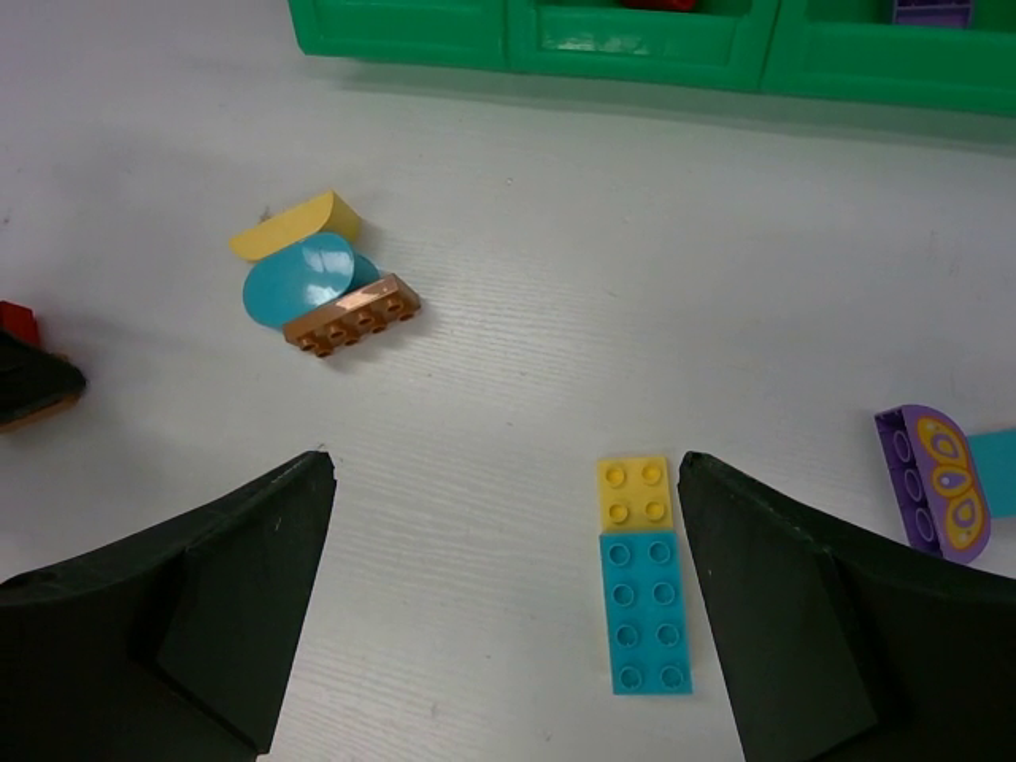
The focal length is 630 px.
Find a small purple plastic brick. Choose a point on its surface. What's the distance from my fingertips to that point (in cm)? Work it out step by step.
Where the fingertips would meet: at (502, 466), depth ≈ 14.9 cm
Small purple plastic brick: at (937, 484), depth ≈ 23.4 cm
Forward = object depth − fingertip depth = 23.4 − 14.9 = 8.5 cm
Right of the fingertips ≈ 16.4 cm
Down from the fingertips ≈ 1.9 cm
Straight-line distance = √(forward² + right² + down²) = √(8.5² + 16.4² + 1.9²) = 18.6 cm
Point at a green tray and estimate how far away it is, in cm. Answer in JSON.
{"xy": [837, 48], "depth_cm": 26.2}
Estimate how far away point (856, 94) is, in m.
0.274
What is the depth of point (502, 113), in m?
0.338
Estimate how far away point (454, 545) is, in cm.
30.0
